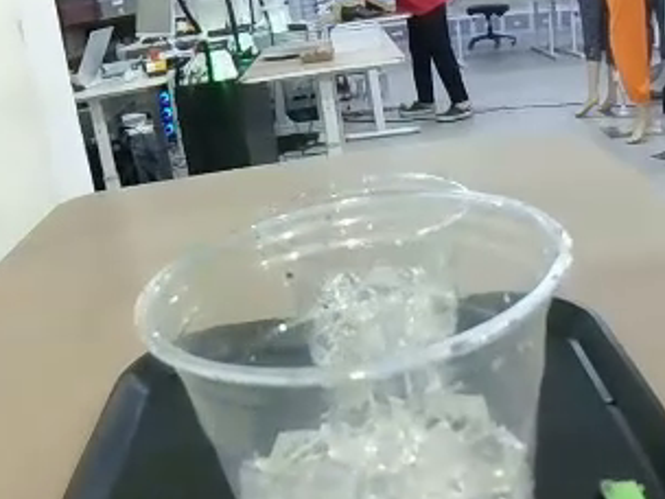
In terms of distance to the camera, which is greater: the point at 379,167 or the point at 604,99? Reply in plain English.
The point at 604,99 sits farther back.
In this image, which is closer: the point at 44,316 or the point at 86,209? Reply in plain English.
The point at 44,316, it seems.
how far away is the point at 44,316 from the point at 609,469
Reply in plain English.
Roughly 41.2 centimetres in a straight line.
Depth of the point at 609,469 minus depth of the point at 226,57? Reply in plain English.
About -286.2 centimetres.
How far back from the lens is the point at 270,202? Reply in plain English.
The camera is 72.9 centimetres from the point at 270,202.
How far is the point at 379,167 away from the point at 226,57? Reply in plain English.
Straight line: 252.6 centimetres.
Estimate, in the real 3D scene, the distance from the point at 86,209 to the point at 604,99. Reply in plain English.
Looks like 450.8 centimetres.
